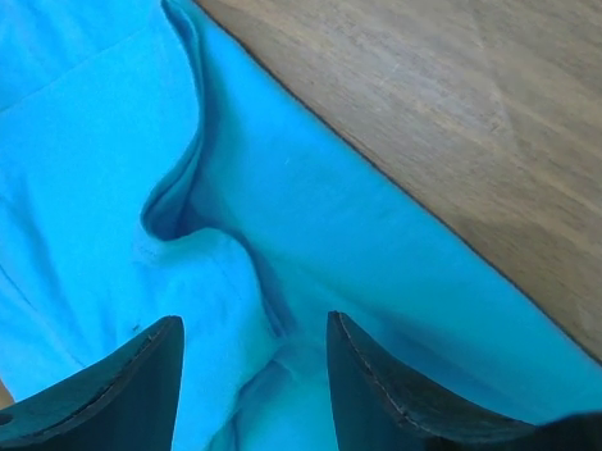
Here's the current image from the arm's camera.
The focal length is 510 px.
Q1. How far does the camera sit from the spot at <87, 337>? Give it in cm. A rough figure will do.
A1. About 22 cm.

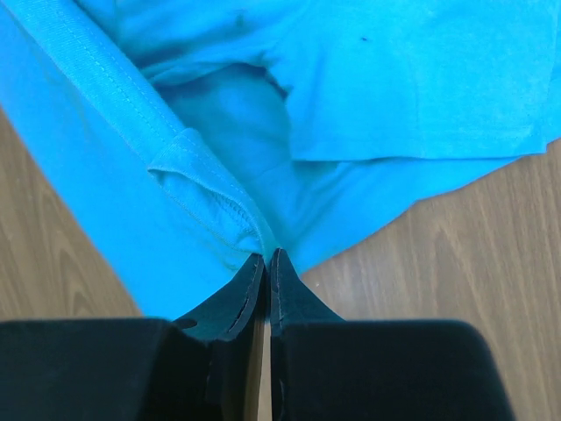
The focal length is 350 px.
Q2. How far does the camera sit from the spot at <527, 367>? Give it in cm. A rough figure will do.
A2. About 25 cm.

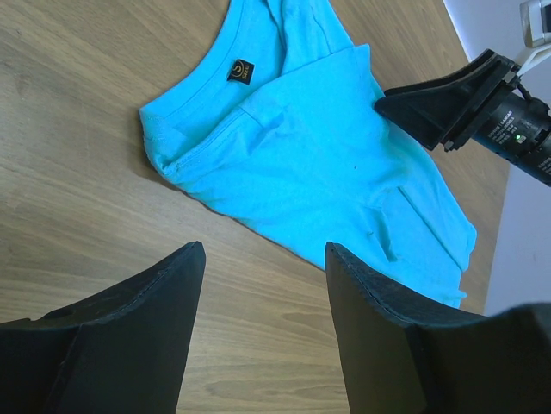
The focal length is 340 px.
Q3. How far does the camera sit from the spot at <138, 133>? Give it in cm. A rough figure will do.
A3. About 22 cm.

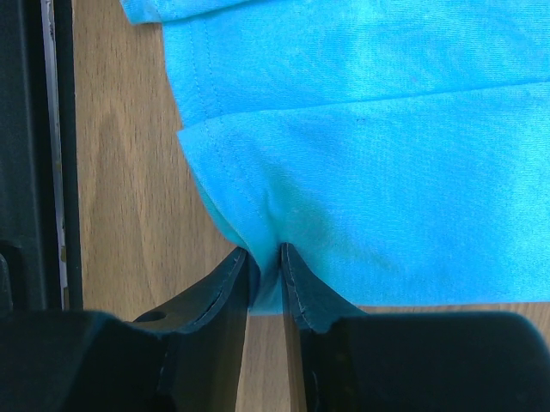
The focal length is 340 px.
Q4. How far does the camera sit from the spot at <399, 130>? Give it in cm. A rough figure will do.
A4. About 13 cm.

